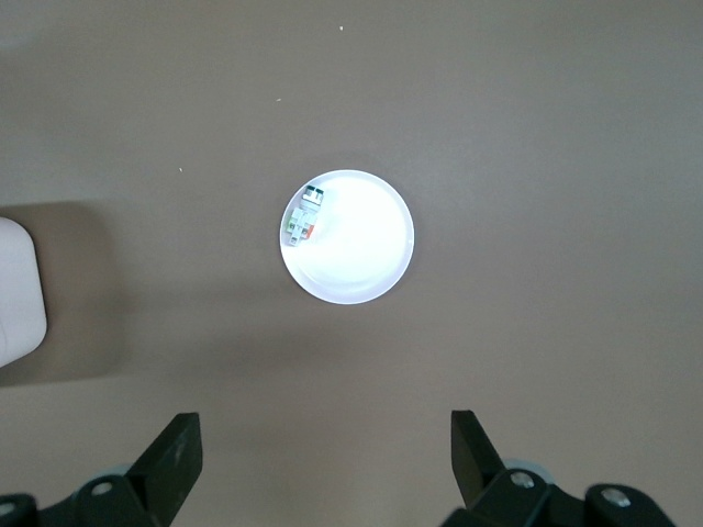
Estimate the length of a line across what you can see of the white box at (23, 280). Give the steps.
True size ≈ 17.5 cm
Edge pixels: (23, 227), (23, 356)
Size in pixels = 356 − 227 = 129 px
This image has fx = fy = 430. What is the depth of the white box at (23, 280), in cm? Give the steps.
Depth = focal length × true size / size in pixels = 430 × 17.5 / 129 = 58.3 cm
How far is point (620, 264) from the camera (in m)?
0.61
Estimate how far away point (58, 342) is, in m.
0.62
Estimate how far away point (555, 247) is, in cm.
60.6
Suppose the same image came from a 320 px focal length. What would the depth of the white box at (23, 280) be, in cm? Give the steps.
Depth = focal length × true size / size in pixels = 320 × 17.5 / 129 = 43.4 cm
